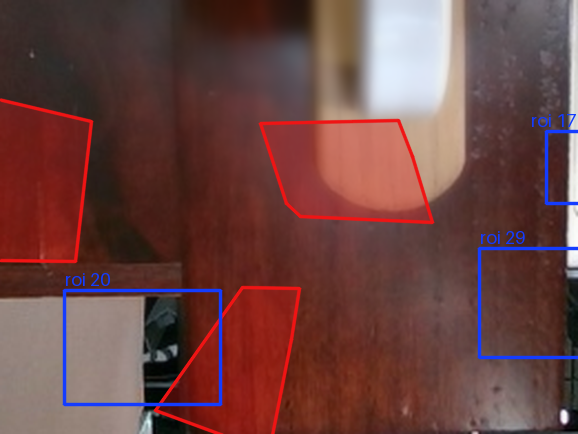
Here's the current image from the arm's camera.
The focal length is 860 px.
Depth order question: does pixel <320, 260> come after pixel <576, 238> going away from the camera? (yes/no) No.
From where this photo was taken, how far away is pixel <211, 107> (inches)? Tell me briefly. Around 6.6 inches.
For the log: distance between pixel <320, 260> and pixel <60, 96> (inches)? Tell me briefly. About 5.6 inches, straight-line.
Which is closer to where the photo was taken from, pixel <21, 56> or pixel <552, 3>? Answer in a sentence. That's pixel <552, 3>.
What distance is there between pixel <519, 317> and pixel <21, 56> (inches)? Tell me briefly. Approximately 7.2 inches.
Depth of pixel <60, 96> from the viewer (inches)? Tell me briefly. Depth: 11.1 inches.
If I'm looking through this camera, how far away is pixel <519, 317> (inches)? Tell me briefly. Estimated at 6.9 inches.
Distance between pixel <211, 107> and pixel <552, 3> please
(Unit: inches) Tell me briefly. Just about 2.7 inches.
